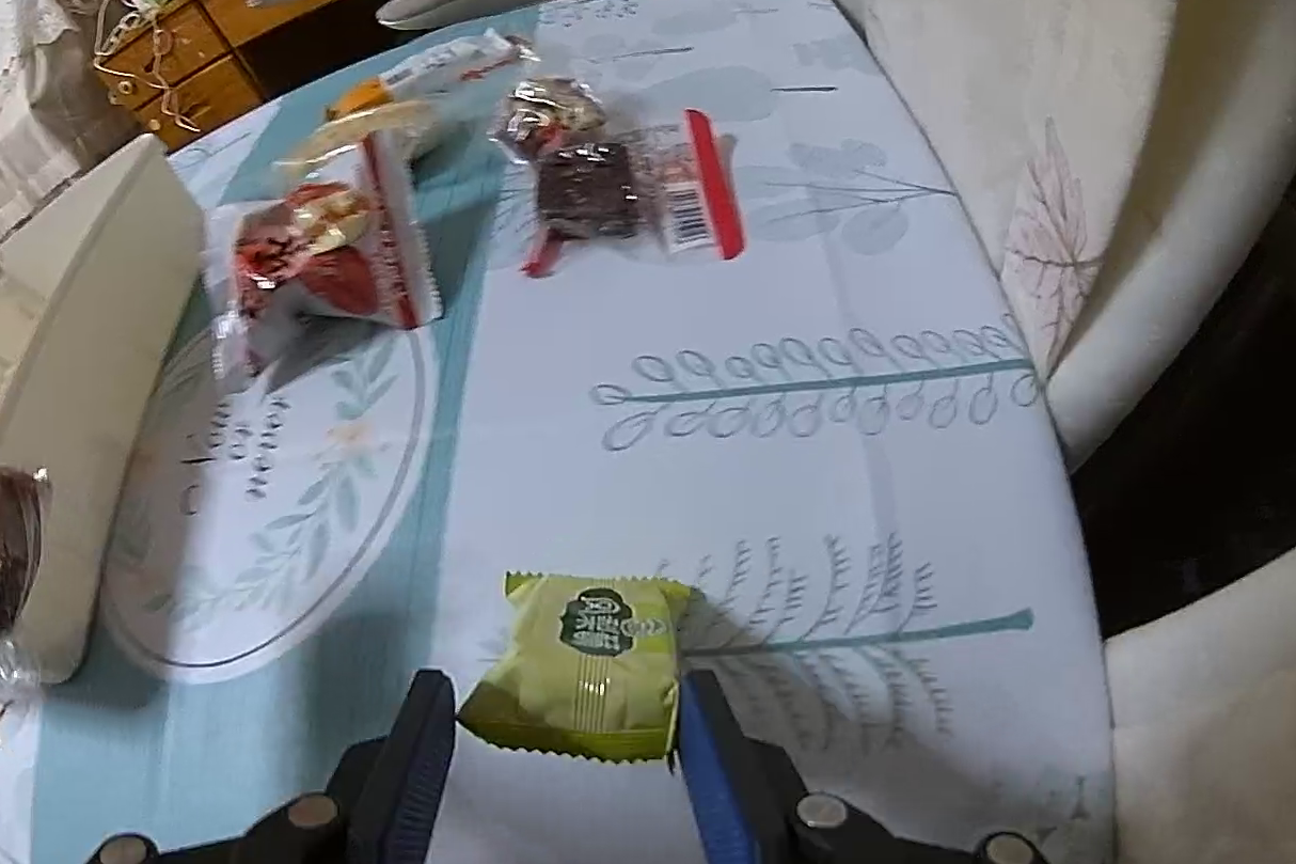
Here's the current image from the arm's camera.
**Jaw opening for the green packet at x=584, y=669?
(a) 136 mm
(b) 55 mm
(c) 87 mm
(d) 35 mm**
d

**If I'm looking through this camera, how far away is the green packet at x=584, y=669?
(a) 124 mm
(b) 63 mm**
a

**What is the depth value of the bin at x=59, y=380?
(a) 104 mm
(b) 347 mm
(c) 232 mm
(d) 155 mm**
c

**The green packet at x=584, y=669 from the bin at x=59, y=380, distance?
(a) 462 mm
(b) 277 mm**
b

